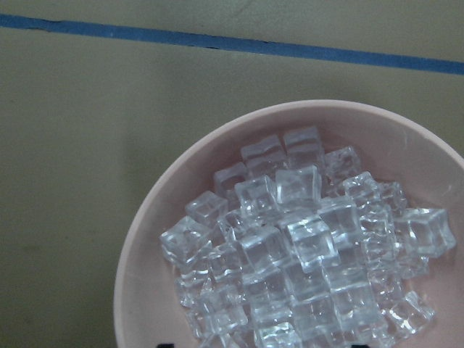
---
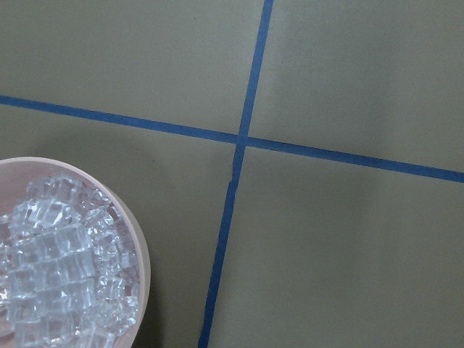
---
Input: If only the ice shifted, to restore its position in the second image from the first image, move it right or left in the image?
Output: left
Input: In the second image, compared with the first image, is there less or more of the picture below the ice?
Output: less
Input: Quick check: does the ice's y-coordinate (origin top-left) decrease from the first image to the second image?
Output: no
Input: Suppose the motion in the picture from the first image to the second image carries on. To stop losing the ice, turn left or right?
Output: left
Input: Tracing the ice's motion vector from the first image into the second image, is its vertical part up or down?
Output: down
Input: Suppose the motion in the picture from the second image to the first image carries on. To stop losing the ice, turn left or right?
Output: right
